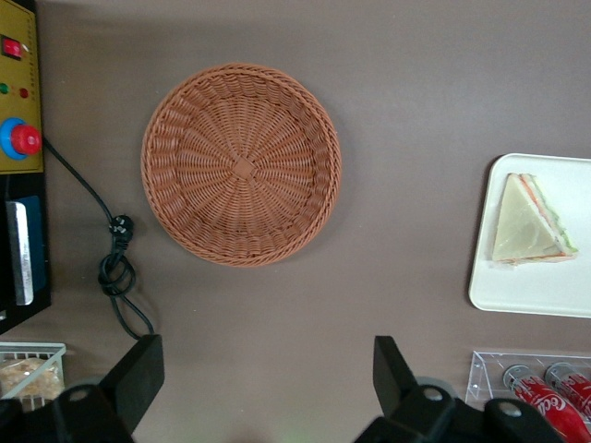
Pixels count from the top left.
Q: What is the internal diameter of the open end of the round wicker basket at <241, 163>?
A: 10.8 inches
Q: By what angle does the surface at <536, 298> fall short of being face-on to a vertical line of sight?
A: 2°
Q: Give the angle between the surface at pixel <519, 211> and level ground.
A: 1°
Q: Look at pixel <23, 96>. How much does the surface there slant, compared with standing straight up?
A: 4°
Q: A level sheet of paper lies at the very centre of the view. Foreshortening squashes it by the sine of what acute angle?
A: 80°
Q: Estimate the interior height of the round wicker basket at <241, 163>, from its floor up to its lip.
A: 1.9 inches
